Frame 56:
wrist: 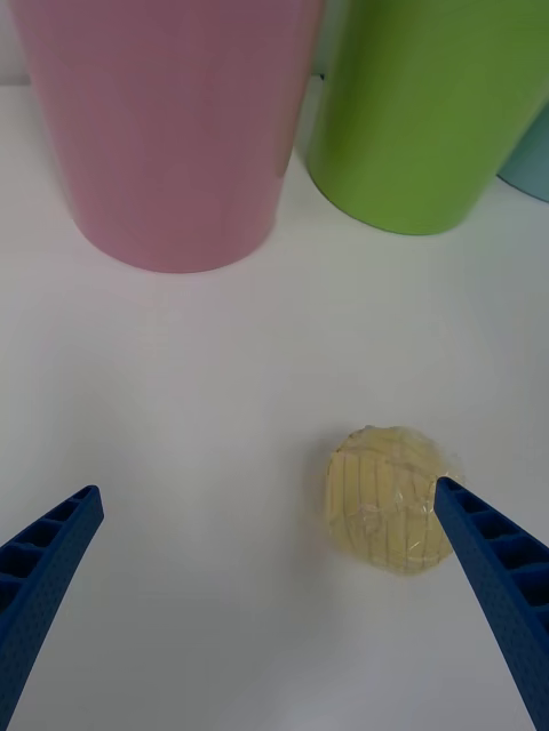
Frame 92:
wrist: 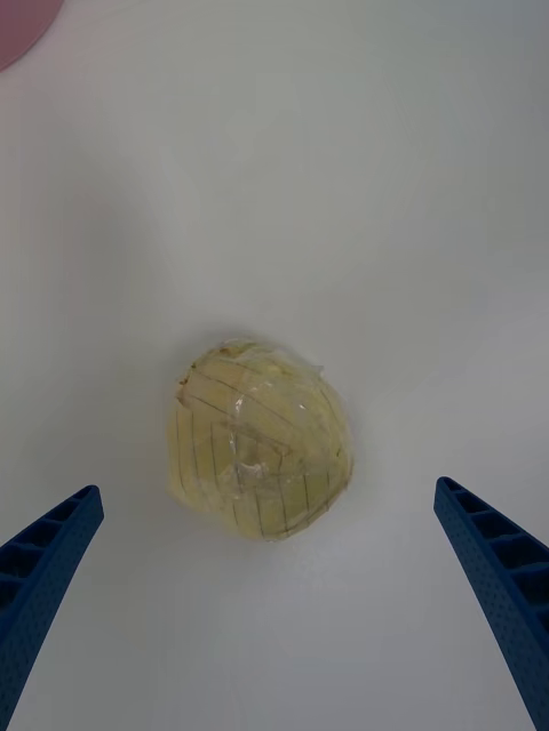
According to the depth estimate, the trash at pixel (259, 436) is 13 centimeters from the camera.
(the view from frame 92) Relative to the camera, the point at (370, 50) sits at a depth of 21 centimeters.
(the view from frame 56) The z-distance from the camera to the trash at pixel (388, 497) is 19 centimeters.
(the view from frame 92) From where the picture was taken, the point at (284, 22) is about 21 centimeters away.
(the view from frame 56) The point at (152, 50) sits 18 centimeters from the camera.
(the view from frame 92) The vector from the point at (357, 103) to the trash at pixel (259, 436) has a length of 17 centimeters.
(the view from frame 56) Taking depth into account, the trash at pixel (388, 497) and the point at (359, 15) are 28 centimeters apart.
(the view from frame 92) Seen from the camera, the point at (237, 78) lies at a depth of 20 centimeters.
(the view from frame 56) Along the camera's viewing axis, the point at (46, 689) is 18 centimeters out.
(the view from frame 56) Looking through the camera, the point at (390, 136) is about 30 centimeters away.
